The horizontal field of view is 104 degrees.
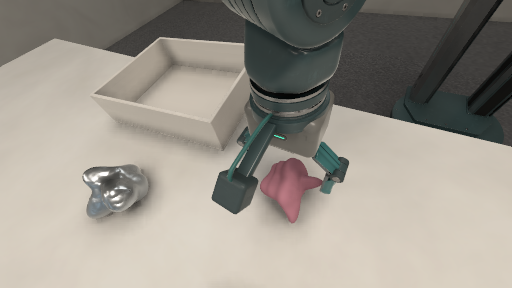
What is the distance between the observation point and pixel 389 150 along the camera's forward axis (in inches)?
14.76

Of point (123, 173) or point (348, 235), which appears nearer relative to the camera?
point (348, 235)

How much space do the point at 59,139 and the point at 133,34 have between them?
110.24 inches

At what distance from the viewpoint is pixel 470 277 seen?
0.26 metres

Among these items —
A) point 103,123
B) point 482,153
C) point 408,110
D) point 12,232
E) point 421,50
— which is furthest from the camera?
point 421,50

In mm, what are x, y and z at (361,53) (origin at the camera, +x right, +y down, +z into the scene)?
(925, -793, 1769)

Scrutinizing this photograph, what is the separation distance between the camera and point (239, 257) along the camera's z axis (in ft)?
0.99

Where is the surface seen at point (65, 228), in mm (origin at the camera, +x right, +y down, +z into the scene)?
(-344, 153, 365)

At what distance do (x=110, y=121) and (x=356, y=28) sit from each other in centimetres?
232.4

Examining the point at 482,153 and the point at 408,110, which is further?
the point at 408,110

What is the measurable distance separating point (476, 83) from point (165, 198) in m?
2.04

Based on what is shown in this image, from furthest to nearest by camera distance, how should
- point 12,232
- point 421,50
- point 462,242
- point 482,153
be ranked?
point 421,50, point 12,232, point 482,153, point 462,242

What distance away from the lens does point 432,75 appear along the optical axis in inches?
35.64

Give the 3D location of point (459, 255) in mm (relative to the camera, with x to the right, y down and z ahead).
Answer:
(272, 149, 270)

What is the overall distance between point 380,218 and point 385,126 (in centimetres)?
19.3

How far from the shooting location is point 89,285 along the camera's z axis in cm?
30.5

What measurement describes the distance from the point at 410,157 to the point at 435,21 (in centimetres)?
243.0

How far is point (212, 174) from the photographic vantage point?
393 millimetres

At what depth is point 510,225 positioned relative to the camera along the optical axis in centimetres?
28.2

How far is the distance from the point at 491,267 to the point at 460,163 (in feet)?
0.52

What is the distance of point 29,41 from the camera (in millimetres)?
1929

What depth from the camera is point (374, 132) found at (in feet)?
1.32
